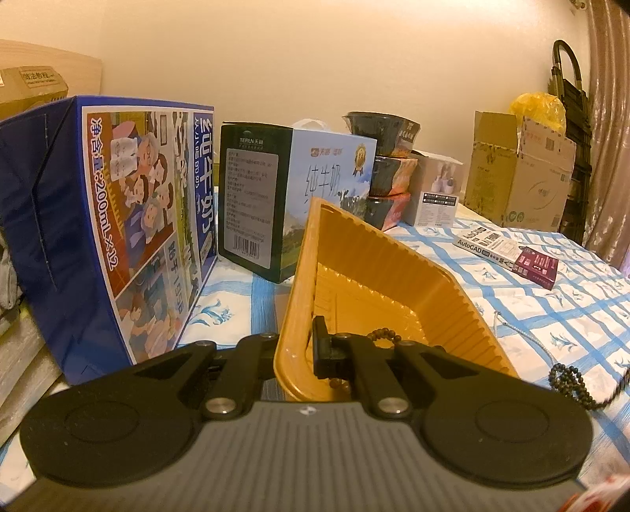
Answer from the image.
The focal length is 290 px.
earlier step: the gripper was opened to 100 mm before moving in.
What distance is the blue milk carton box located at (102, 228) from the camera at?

The blue milk carton box located at (102, 228) lies at roughly 13.4 cm from the camera.

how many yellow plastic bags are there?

just one

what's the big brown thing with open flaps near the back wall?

it's a cardboard box.

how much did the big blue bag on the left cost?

i can't tell what it cost from a photo.

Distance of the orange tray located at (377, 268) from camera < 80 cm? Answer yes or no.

Yes.

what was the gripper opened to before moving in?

it was opened to 100 mm.

